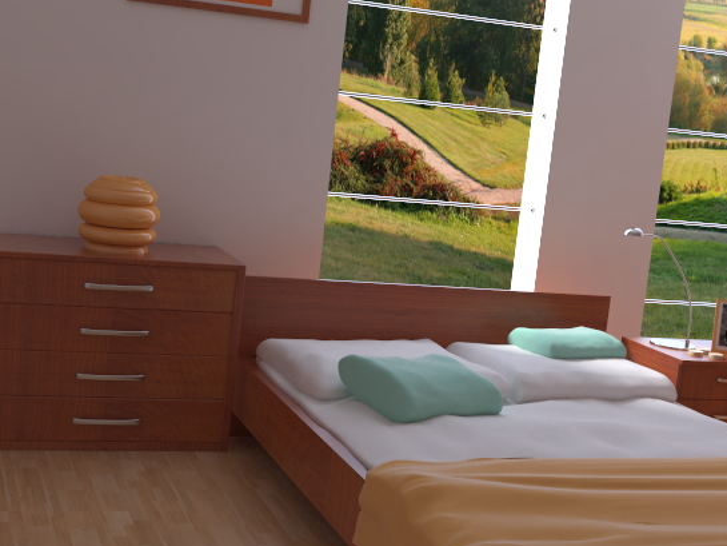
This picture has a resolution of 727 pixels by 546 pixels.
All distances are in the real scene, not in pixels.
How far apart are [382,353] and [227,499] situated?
0.72 m

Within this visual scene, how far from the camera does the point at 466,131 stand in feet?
21.9

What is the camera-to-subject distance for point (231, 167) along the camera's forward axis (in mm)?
4160

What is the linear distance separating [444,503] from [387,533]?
6.7 inches

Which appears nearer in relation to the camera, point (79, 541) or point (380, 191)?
point (79, 541)

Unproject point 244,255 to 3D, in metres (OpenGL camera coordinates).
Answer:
(-0.43, 0.06, -4.23)

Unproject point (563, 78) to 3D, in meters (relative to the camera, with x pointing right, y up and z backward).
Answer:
(0.77, 0.75, -4.55)

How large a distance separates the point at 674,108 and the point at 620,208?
231 cm

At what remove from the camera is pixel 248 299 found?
400cm

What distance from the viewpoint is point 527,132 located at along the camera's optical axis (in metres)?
6.74

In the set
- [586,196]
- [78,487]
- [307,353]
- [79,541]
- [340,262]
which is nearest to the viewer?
[79,541]

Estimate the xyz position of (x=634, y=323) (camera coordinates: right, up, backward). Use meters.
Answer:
(1.10, -0.20, -4.85)

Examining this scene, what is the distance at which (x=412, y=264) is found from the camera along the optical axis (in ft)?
22.1

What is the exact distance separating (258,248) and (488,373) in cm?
99

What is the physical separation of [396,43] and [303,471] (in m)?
3.69

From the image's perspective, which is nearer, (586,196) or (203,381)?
(203,381)

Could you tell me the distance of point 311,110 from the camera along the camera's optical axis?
166 inches

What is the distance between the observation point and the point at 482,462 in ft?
9.68

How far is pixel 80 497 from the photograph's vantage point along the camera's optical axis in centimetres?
332

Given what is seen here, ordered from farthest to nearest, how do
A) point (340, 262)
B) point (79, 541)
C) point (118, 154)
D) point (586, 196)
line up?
point (340, 262)
point (586, 196)
point (118, 154)
point (79, 541)

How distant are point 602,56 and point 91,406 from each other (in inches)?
92.7

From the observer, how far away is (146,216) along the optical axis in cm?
375

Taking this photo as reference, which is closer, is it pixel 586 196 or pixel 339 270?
pixel 586 196
